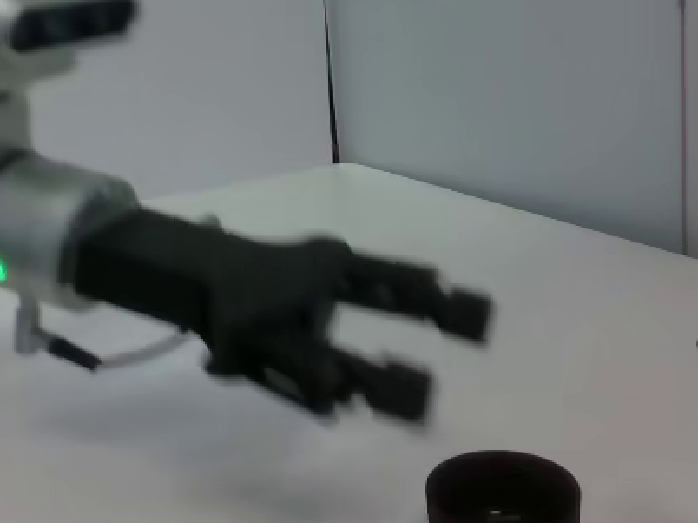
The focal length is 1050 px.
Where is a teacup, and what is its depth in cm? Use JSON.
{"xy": [504, 504], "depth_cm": 37.0}
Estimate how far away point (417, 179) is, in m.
0.908
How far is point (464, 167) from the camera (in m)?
0.851
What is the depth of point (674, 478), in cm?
40.9
